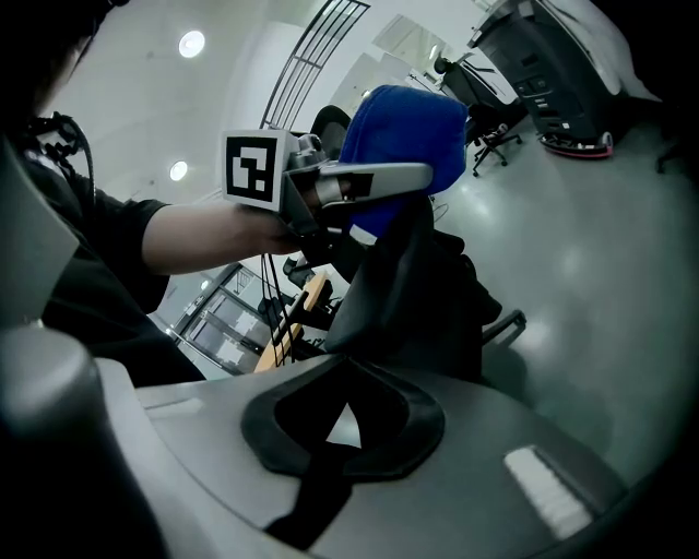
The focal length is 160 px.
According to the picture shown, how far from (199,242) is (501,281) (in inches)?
47.05

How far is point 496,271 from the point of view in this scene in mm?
810

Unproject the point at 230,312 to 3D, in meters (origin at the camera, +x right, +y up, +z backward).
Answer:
(-3.150, -1.059, -3.728)

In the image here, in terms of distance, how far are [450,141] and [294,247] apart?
0.190 meters

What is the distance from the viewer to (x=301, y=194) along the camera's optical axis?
0.129 meters

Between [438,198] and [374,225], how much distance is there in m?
2.401

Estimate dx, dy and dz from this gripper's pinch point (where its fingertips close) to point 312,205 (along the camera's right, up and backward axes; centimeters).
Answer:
(-2.7, 11.2, -3.2)

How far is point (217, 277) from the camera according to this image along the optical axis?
12.785 ft

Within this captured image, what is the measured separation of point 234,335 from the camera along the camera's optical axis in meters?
3.535

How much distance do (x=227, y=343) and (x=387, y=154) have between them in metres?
4.857

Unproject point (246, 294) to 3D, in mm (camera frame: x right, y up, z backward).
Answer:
(-2929, -607, -4162)

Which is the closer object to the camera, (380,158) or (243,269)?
(380,158)

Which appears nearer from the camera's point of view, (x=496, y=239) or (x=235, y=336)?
(x=496, y=239)

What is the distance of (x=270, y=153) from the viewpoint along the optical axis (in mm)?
100

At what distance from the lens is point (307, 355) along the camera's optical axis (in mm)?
917

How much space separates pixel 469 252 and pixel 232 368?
4980 millimetres

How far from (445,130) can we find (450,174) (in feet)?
0.134

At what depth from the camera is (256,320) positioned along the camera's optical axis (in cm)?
399.5

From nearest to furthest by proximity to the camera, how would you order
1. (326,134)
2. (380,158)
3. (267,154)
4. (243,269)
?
(267,154), (380,158), (326,134), (243,269)

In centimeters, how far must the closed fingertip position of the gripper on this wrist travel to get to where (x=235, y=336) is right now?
477.2

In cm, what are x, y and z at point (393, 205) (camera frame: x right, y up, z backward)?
(4.1, 6.4, -14.8)

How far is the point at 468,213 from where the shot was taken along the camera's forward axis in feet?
4.302

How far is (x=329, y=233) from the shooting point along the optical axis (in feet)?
0.557

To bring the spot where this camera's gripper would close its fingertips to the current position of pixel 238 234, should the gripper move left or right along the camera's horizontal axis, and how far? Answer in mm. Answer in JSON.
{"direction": "left", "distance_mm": 112}

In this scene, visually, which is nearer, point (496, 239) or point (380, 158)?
point (380, 158)

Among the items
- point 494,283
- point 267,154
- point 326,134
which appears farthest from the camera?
point 494,283

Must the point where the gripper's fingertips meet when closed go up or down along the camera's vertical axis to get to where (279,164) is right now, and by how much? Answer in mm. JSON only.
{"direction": "up", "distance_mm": 134}
